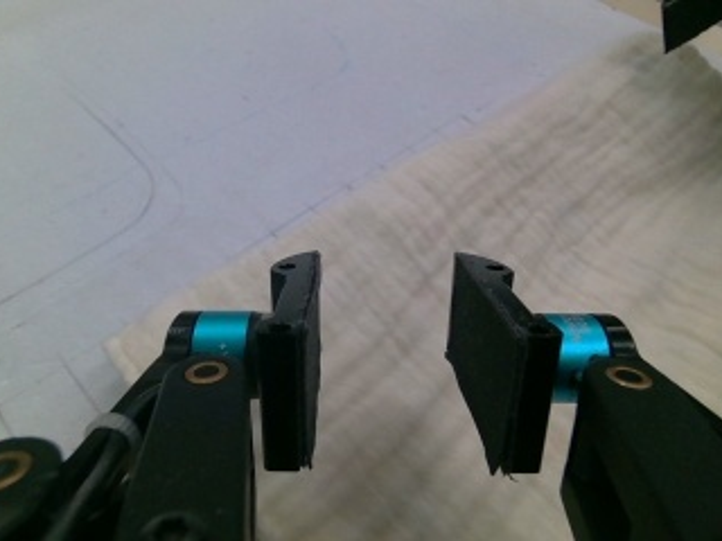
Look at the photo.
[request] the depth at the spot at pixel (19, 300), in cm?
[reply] 14.7
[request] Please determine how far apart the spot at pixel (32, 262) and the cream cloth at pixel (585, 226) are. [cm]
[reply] 20.7
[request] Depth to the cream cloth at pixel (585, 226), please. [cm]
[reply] 20.5
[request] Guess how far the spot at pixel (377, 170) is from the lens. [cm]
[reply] 20.9
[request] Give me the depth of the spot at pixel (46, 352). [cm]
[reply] 13.8
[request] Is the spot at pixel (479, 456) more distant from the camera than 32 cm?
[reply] nope
